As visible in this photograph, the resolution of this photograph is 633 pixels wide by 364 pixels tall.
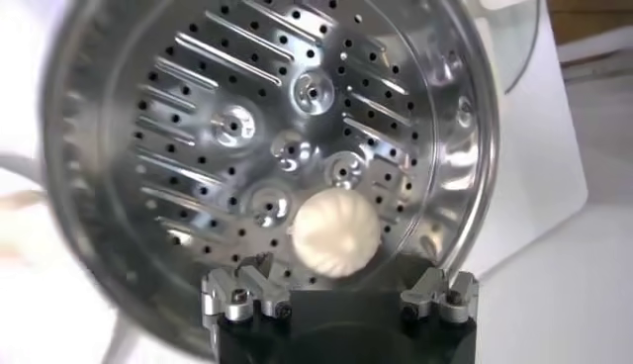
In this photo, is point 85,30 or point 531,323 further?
point 531,323

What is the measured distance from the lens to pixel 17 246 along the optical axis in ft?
1.127

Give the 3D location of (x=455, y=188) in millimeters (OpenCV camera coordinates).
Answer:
(115, 4, 276)

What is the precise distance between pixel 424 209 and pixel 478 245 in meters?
0.286

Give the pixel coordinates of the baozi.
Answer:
(336, 237)

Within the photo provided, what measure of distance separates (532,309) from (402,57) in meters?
0.396

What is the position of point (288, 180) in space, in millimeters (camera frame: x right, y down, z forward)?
(-28, -3, 283)

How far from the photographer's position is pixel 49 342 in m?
0.367

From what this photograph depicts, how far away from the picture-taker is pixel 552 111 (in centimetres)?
54.6

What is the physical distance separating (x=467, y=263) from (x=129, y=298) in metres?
0.490

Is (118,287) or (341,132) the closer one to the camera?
(118,287)

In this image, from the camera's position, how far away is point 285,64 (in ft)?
0.881

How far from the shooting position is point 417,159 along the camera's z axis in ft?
1.032

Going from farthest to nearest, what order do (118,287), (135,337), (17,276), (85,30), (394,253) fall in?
(135,337), (17,276), (394,253), (118,287), (85,30)

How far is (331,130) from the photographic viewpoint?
0.942ft

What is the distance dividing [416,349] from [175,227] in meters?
0.211

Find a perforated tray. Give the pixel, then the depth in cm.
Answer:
(227, 119), 26.1 cm

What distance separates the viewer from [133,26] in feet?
0.708

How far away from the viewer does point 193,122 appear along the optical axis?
25.5 centimetres
